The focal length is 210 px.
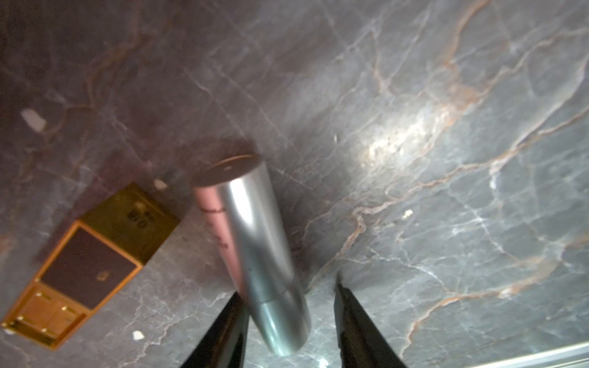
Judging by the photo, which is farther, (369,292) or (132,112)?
(369,292)

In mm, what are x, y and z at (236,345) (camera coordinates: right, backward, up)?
(-22, -80, -59)

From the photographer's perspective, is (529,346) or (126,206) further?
(529,346)

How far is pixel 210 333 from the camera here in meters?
0.068

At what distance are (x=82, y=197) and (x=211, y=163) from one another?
0.056m

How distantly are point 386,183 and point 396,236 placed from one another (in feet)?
0.080

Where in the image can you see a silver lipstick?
(248, 229)

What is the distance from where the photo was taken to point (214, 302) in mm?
106

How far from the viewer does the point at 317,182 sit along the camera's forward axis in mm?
77

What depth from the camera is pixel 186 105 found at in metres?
0.067

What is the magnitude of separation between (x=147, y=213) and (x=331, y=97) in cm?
7.5

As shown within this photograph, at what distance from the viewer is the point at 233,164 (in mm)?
68

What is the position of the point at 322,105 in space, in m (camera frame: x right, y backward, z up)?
(0.010, -0.065, 0.023)

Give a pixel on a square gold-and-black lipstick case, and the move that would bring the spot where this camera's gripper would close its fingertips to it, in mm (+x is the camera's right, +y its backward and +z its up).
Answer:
[92,264], offset (-64, 29, 26)

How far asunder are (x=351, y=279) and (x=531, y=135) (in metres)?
0.081

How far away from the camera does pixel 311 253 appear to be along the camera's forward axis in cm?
9.1

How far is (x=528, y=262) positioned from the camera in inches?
3.51

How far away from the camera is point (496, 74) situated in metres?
0.060

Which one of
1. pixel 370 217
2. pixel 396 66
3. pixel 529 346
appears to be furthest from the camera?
pixel 529 346
